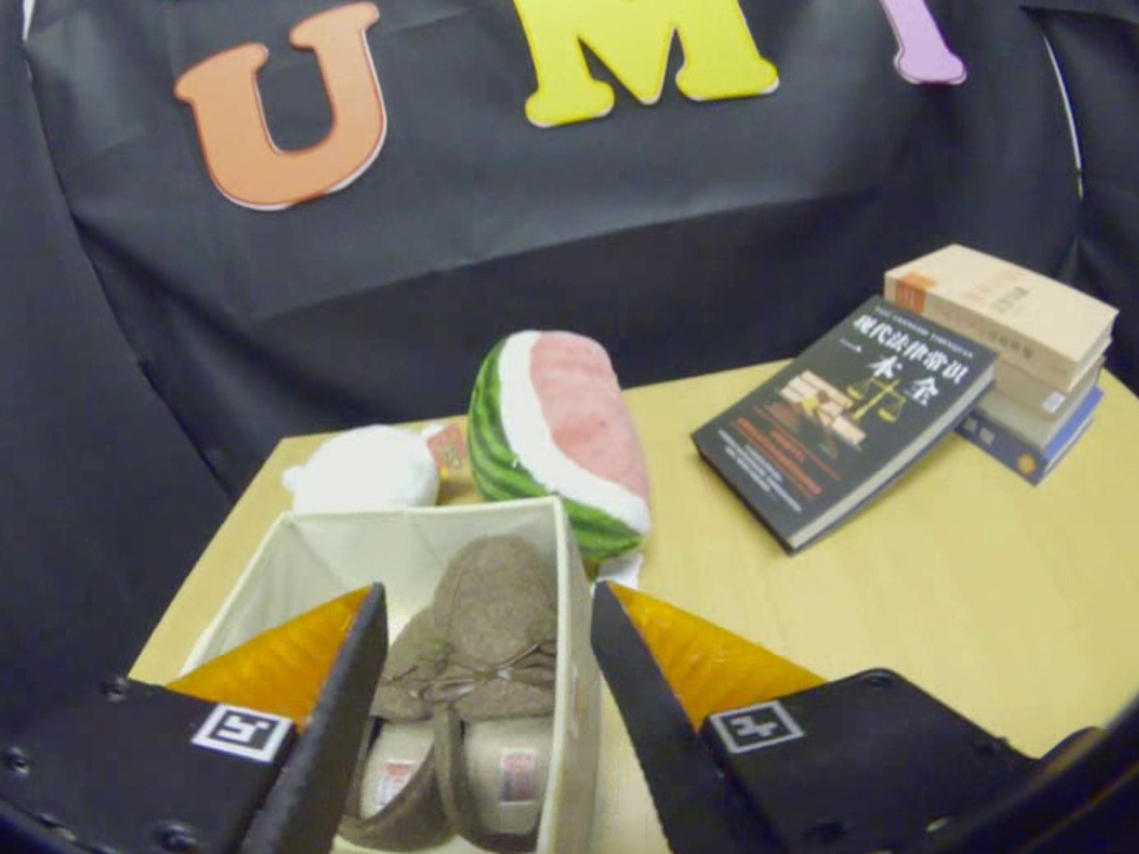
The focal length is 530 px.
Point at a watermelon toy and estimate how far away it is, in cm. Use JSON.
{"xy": [548, 423], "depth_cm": 40.9}
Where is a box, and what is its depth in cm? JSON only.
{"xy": [330, 552], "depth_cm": 33.3}
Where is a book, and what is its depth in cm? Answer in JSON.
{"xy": [827, 431], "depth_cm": 39.5}
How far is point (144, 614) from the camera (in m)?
0.630
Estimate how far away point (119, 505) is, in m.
0.652
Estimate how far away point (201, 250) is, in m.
0.676
